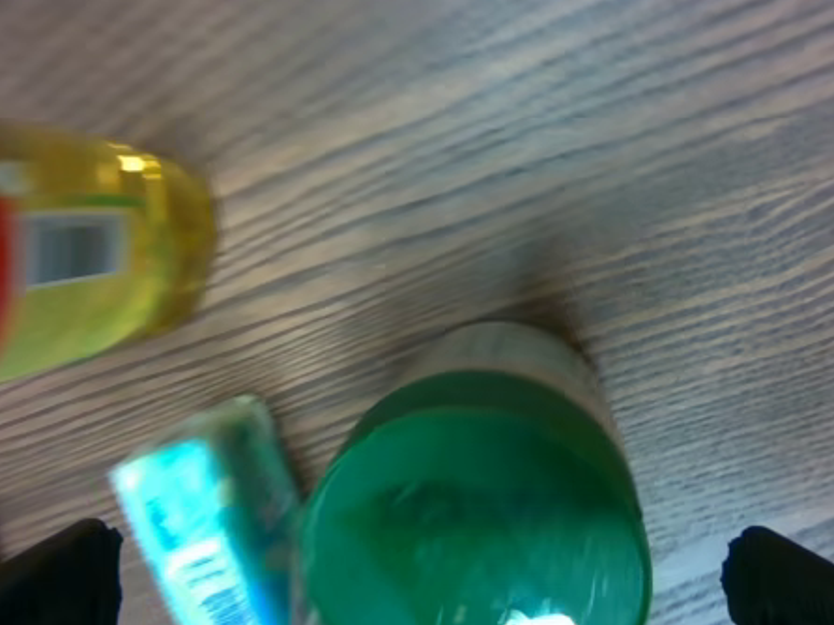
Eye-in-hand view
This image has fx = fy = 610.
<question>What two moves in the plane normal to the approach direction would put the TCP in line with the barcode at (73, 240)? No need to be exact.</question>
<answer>left 8 cm; up 3 cm</answer>
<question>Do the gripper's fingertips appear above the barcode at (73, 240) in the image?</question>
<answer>no</answer>
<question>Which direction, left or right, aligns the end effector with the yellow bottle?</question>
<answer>left</answer>
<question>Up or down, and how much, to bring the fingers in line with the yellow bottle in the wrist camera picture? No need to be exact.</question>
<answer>up 4 cm</answer>
